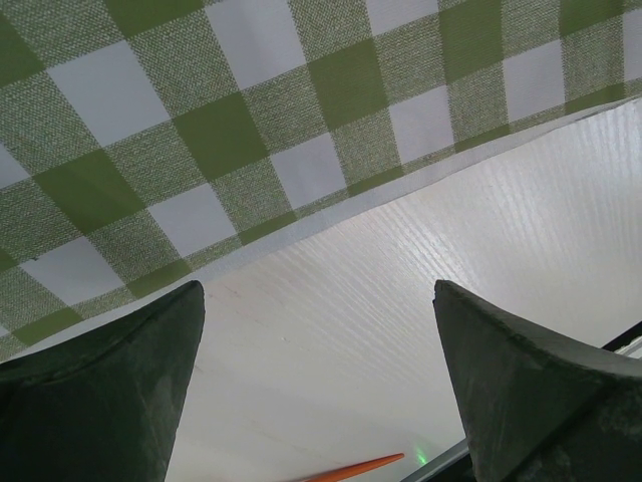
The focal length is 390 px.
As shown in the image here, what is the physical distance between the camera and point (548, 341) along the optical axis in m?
0.086

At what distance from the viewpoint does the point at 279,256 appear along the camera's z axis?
0.558 feet

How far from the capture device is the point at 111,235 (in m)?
0.142

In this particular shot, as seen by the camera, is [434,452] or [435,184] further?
[434,452]

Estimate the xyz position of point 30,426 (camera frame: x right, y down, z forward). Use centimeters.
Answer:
(-4.6, 2.9, 6.1)

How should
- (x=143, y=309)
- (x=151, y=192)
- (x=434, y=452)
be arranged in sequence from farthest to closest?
1. (x=434, y=452)
2. (x=151, y=192)
3. (x=143, y=309)

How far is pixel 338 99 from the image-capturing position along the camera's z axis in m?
0.138

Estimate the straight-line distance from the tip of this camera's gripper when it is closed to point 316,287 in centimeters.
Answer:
3.8

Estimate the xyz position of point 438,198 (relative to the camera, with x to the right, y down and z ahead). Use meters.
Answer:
(0.052, -0.020, 0.178)

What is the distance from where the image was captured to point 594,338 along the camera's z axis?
306mm

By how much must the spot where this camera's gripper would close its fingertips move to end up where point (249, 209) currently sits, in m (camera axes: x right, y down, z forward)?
(-0.027, -0.031, 0.004)

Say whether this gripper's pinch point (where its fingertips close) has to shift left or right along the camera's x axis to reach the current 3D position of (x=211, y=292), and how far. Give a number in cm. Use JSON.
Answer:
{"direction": "left", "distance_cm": 4.7}

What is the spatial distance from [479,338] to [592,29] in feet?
0.435

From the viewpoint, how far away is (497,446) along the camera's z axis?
0.097 m

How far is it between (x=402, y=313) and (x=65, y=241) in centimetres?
16.2

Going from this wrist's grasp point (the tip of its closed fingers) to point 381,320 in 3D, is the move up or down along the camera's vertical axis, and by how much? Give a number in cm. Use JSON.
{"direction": "down", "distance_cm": 2.5}

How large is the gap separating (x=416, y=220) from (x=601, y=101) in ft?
0.319

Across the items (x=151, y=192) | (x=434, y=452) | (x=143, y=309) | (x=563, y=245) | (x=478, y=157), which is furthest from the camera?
(x=434, y=452)

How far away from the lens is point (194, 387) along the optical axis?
0.661ft

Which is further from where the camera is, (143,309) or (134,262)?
(134,262)

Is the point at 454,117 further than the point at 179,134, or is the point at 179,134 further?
the point at 454,117

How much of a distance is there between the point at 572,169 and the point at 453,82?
0.296 ft

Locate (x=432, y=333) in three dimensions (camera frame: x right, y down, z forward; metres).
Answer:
(0.066, 0.056, 0.236)

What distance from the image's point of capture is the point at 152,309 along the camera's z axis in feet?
0.365

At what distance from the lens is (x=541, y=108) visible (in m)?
0.166

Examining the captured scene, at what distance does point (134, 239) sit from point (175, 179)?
1.15 inches

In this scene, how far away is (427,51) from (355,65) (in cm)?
2.7
